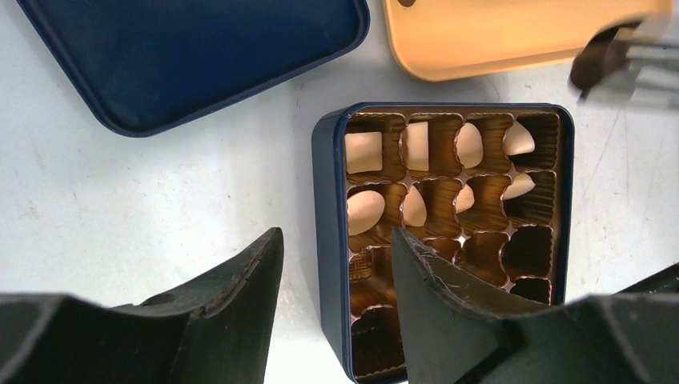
Q1. What is the Euclidean distance from the gripper fingertips to the dark blue lid seen at (163,60) in cm?
A1. 15.8

Q2. To center the gripper on the tray seen at (458,39), go left or right?
A2. right

Q3. Is the brown gridded insert seen at (498,239) to the gripper's left or to its right?
A3. right

Q4. Measure the sideways offset of the dark blue box seen at (331,127) from the jaws. Use cm. Count left as positive.
A4. +0.4

Q5. What is the depth gap between the gripper fingertips and the dark blue box seen at (331,127), along the approach direction only in cm?
A5. 8.0

